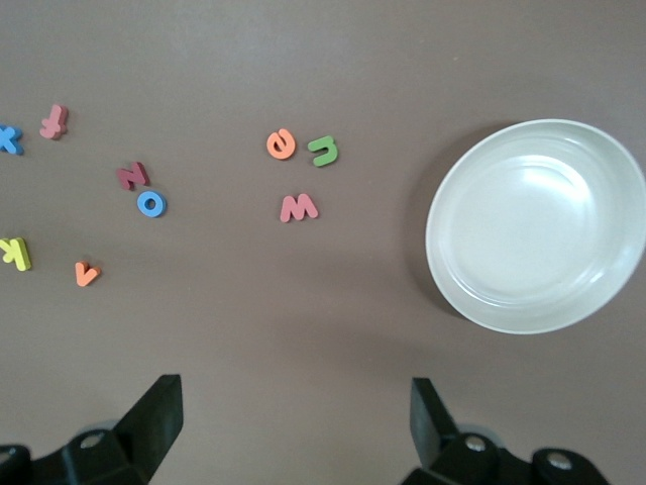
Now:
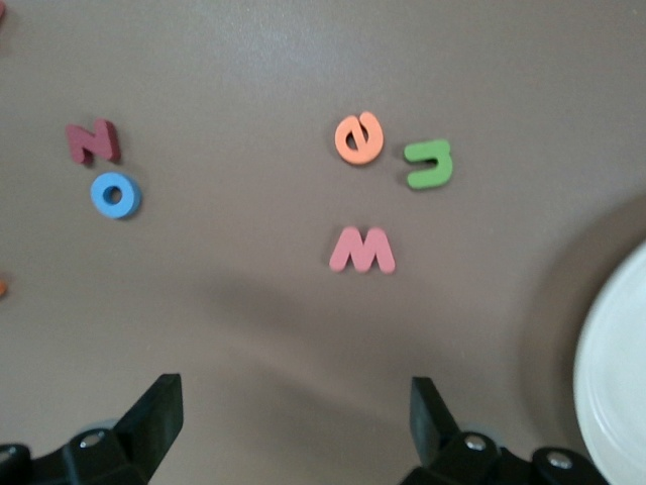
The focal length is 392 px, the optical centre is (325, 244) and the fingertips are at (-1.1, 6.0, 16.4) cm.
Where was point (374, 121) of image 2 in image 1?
[287, 133]
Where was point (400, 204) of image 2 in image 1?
[313, 177]
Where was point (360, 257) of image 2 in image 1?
[297, 212]
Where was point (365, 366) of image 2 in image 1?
[315, 275]
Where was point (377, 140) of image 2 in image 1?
[291, 143]
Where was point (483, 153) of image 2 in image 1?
[354, 137]
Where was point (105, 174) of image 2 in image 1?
[143, 193]
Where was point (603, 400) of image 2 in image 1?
[456, 268]
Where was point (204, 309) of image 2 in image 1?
[216, 260]
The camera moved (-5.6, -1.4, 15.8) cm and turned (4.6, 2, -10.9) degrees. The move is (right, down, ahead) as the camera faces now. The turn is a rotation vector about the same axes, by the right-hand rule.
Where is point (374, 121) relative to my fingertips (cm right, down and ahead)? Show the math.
Same point in image 1: (287, 133)
Lens distortion: small
Without the rotation = (287, 133) rotated by (-4.6, -2, 10.9) degrees = (293, 160)
Shift in x = 293 - 374 = -81 px
Pixels from centre = 293 - 325 = -32 px
Depth = (focal length * move right - pixels from centre * move ahead) / shift = (392 * (-5.6) - (-32) * 15.8) / (-81) = (-2195.2 - (-505.6)) / (-81) = -1689.6 / (-81) = 20.9 cm
Right of the camera = (x - centre x) * depth / focal length = (374 - 325) * 20.9 / 392 = 2.6 cm
Down from the camera = (y - centre y) * depth / focal length = (121 - 244) * 20.9 / 392 = -6.6 cm
Offset = (right, down, depth) - fingertips = (2.6, -6.6, 20.9) - (-1.1, 6.0, 16.4) = (3.7, -12.6, 4.5) cm
Between the fingers? no
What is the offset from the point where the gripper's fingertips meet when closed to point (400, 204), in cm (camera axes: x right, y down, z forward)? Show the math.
Same point in image 1: (313, 177)
Lens distortion: small
Without the rotation = (313, 177) rotated by (-4.6, -2, 10.9) degrees = (309, 206)
Shift in x = 309 - 400 = -91 px
Pixels from centre = 309 - 325 = -16 px
Depth = (focal length * move right - pixels from centre * move ahead) / shift = (392 * (-5.6) - (-16) * 15.8) / (-91) = (-2195.2 - (-252.8)) / (-91) = -1942.4 / (-91) = 21.3 cm
Right of the camera = (x - centre x) * depth / focal length = (400 - 325) * 21.3 / 392 = 4.1 cm
Down from the camera = (y - centre y) * depth / focal length = (204 - 244) * 21.3 / 392 = -2.2 cm
Offset = (right, down, depth) - fingertips = (4.1, -2.2, 21.3) - (-1.1, 6.0, 16.4) = (5.2, -8.2, 4.9) cm
Between the fingers? no
